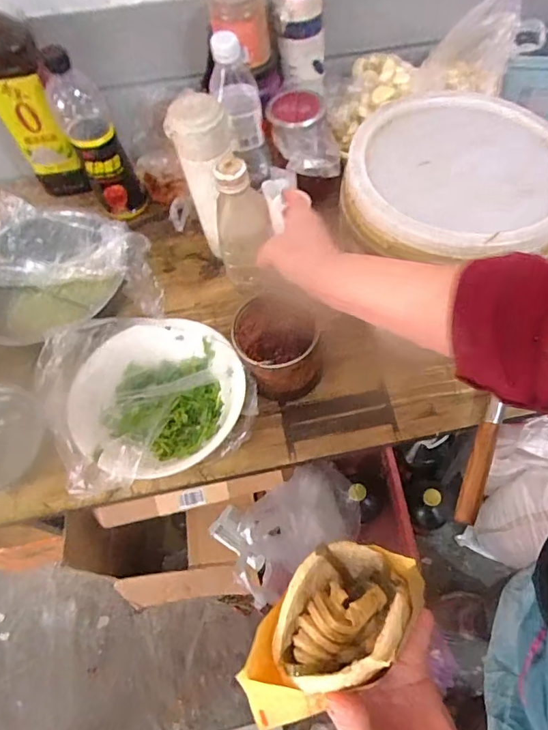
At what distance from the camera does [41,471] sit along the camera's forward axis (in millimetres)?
609

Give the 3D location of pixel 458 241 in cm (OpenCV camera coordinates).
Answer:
(16.0, -10.4, 40.4)

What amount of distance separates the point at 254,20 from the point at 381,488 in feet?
2.810

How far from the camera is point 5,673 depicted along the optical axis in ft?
3.551

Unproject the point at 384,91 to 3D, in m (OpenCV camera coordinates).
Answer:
(0.161, -0.383, 0.701)

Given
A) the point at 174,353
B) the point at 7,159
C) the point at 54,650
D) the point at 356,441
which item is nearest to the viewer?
the point at 356,441

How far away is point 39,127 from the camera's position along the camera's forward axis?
0.740 meters

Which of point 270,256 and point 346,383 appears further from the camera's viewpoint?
point 346,383

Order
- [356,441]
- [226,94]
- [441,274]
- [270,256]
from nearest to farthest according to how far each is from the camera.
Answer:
1. [441,274]
2. [270,256]
3. [356,441]
4. [226,94]

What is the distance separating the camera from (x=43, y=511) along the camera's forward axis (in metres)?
0.569

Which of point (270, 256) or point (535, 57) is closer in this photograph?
point (270, 256)

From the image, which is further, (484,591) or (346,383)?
(484,591)

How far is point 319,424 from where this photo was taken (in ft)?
1.886

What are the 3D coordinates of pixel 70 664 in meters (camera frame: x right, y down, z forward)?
(-0.463, 0.692, 1.078)

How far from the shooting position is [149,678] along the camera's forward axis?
1044 mm

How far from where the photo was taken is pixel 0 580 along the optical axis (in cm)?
118.5

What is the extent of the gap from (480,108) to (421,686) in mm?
541

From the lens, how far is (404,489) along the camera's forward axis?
105.4cm

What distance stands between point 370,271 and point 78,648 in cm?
114.6

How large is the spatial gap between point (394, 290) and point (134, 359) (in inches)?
13.45

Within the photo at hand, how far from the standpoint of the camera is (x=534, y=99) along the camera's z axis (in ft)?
2.456

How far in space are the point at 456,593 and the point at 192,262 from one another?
90.0 centimetres

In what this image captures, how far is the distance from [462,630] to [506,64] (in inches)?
40.71
